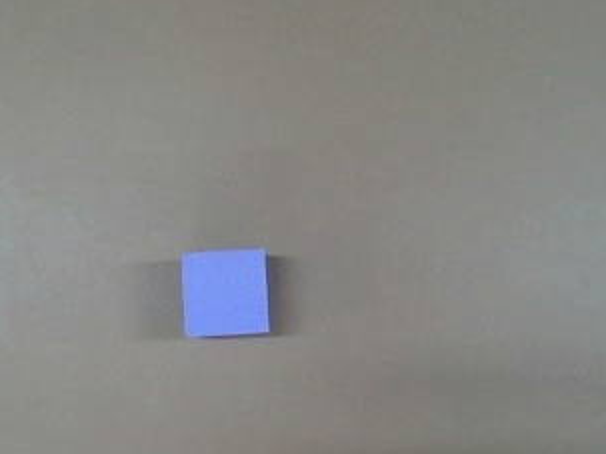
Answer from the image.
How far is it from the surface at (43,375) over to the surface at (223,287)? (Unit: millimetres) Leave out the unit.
170

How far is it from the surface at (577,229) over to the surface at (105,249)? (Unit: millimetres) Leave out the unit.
377

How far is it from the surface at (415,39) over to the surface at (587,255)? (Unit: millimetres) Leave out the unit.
221

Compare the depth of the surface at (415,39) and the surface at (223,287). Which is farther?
surface at (415,39)

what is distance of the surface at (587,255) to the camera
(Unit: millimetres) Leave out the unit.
641

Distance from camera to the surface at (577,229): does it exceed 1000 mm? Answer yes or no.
no

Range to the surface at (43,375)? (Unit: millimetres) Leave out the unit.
593

